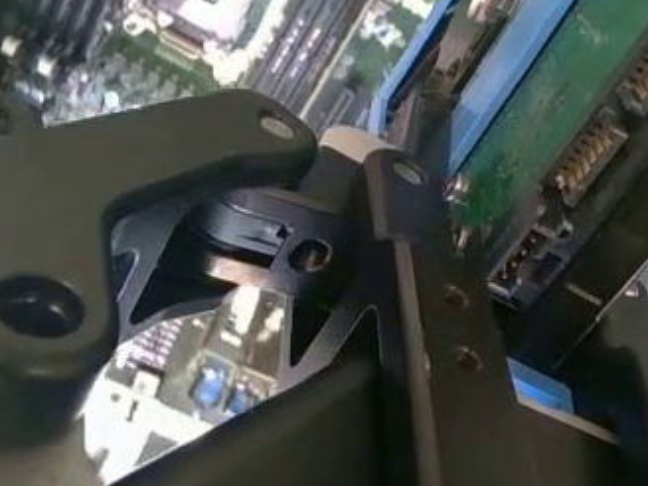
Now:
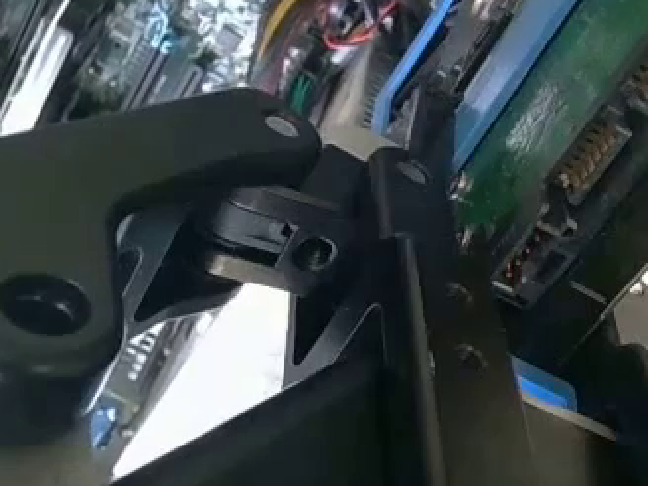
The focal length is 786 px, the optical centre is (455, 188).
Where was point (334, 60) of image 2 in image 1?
hidden
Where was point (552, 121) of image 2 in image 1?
moved
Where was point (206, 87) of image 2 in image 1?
hidden
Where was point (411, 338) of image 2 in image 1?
on the gripper
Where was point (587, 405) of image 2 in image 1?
on the gripper
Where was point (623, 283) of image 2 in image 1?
on the gripper
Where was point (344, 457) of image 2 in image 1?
on the gripper
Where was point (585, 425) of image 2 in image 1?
on the gripper
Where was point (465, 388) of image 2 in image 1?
on the gripper
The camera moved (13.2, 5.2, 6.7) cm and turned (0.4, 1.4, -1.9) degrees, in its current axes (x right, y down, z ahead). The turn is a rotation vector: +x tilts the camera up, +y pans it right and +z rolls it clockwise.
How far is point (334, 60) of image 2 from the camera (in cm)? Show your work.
Match in image 1: hidden, so can't triangulate
Depth ≈ 38.2 cm
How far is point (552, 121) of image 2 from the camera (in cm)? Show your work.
Match in image 1: it moved, so can't triangulate
Depth ≈ 11.9 cm
